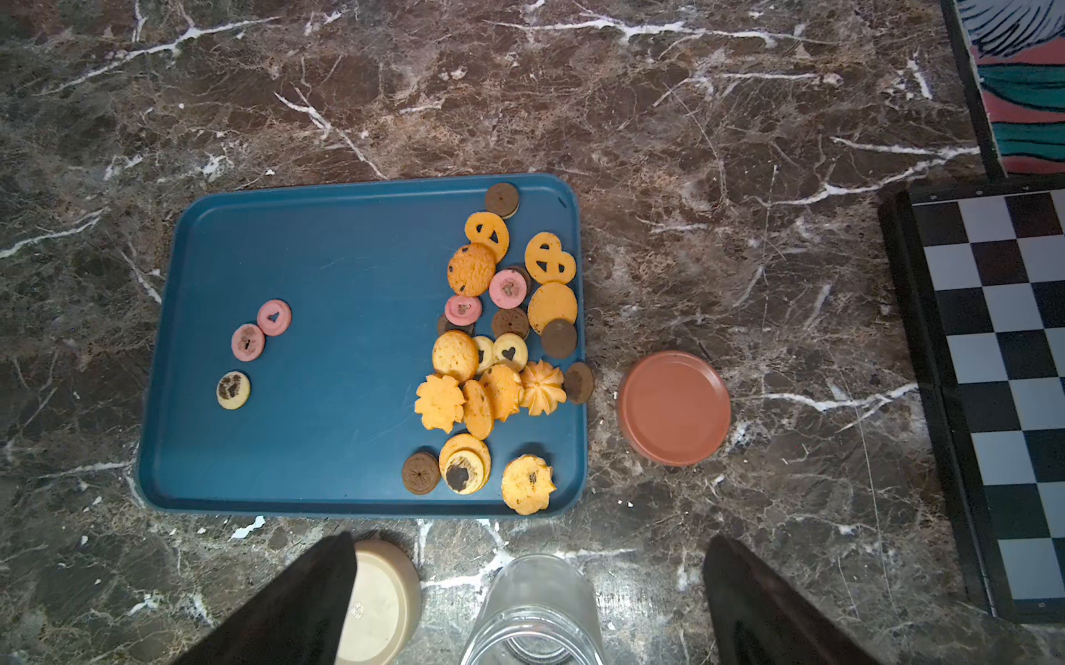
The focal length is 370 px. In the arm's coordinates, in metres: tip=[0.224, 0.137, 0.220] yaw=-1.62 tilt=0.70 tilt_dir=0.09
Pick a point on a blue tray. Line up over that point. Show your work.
Blue tray: at (346, 460)
Going straight down, the gripper lands at: (559, 472)
Error right in the image ≈ -0.177 m
Error up in the image ≈ 0.006 m
Image right, in the arm's axes = (cos(yaw), sin(yaw)) = (cos(-1.62), sin(-1.62)) = (-0.049, -0.999)
Image up, in the arm's axes = (-sin(yaw), cos(yaw)) = (0.999, -0.049)
Move = error right * image right + error up * image up = -0.177 * (-0.049, -0.999) + 0.006 * (0.999, -0.049) = (0.015, 0.177) m
New position = tip + move = (0.224, 0.137) + (0.015, 0.177) = (0.239, 0.314) m
Distance to move = sqrt(0.015^2 + 0.177^2) = 0.178 m
Lined up already (within 0.02 m)? 0.178 >= 0.02, so no
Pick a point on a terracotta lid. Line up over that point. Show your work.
Terracotta lid: at (673, 408)
Going straight down, the gripper lands at: (559, 472)
Error right in the image ≈ 0.087 m
Error up in the image ≈ 0.046 m
Image right, in the arm's axes = (cos(yaw), sin(yaw)) = (cos(-1.62), sin(-1.62)) = (-0.049, -0.999)
Image up, in the arm's axes = (-sin(yaw), cos(yaw)) = (0.999, -0.049)
Move = error right * image right + error up * image up = 0.087 * (-0.049, -0.999) + 0.046 * (0.999, -0.049) = (0.042, -0.089) m
New position = tip + move = (0.224, 0.137) + (0.042, -0.089) = (0.266, 0.048) m
Distance to move = sqrt(0.042^2 + (-0.089)^2) = 0.098 m
Lined up already (within 0.02 m)? 0.098 >= 0.02, so no
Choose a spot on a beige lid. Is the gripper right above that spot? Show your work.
Beige lid: at (381, 604)
Going straight down, the gripper lands at: (559, 472)
Error right in the image ≈ -0.133 m
Error up in the image ≈ -0.090 m
Image right, in the arm's axes = (cos(yaw), sin(yaw)) = (cos(-1.62), sin(-1.62)) = (-0.049, -0.999)
Image up, in the arm's axes = (-sin(yaw), cos(yaw)) = (0.999, -0.049)
Move = error right * image right + error up * image up = -0.133 * (-0.049, -0.999) + (-0.090) * (0.999, -0.049) = (-0.083, 0.137) m
New position = tip + move = (0.224, 0.137) + (-0.083, 0.137) = (0.141, 0.274) m
Distance to move = sqrt((-0.083)^2 + 0.137^2) = 0.160 m
Lined up (within 0.02 m)? 0.160 >= 0.02, so no
